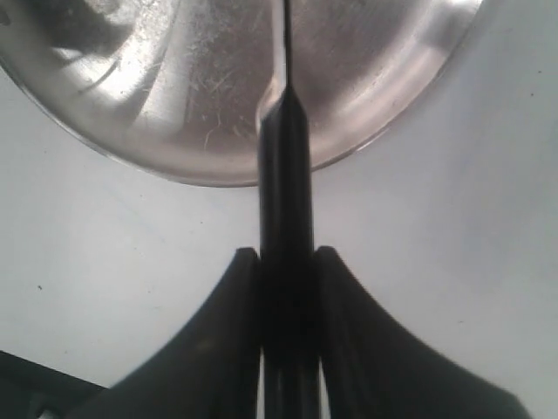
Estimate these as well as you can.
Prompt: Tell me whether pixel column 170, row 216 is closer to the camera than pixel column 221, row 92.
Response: no

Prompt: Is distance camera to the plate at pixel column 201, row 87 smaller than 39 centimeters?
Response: yes

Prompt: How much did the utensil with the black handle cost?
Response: I can't tell its price from the photo.

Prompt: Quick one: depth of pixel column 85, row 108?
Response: 24.7 centimeters

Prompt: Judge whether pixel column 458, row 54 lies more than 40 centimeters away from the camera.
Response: no

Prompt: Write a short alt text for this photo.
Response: A dark gripper holds a black-handled utensil over a shiny metal dish on a pale surface.

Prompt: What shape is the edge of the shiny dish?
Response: The visible part of its edge is curved, like part of a circle.

